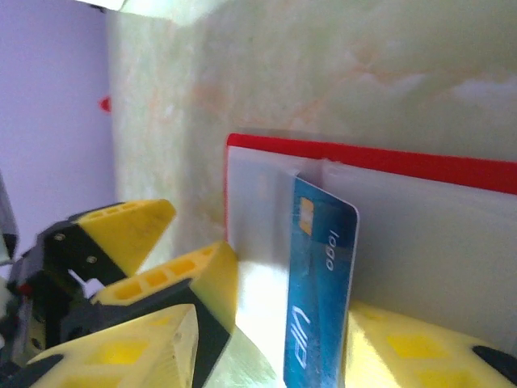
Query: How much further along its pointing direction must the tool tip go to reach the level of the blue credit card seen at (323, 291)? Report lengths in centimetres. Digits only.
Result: 0.7
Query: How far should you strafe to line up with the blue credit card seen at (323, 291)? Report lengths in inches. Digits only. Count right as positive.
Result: 0.7
